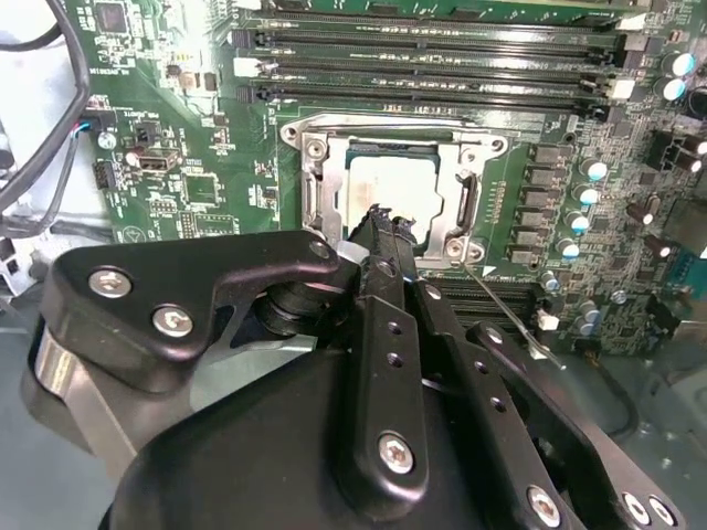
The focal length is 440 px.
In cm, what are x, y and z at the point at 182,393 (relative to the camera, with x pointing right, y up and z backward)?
(-2.7, -2.1, -7.1)

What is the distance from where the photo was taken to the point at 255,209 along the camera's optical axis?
21.9 centimetres

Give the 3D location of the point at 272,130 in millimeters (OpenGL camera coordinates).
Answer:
(-36, 60, -200)

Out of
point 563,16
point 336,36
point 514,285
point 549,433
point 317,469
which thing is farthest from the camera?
point 514,285

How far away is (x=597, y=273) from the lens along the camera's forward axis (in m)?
0.229

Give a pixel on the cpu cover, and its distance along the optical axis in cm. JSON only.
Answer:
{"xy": [313, 168], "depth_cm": 20.4}

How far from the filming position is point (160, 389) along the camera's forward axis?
0.068 meters

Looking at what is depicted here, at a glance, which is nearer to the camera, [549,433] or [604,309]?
[549,433]

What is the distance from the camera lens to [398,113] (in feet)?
0.632

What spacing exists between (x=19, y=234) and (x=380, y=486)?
7.32 inches

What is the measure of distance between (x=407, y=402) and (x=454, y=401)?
0.018 metres

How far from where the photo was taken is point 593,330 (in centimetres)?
24.7

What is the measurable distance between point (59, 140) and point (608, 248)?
0.837 ft

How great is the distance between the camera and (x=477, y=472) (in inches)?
2.81

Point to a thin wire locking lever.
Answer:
[505, 307]

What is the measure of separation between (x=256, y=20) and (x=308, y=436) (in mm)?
166

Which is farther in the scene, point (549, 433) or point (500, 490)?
point (549, 433)

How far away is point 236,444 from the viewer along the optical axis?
0.060 m

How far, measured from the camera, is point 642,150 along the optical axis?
19.6cm
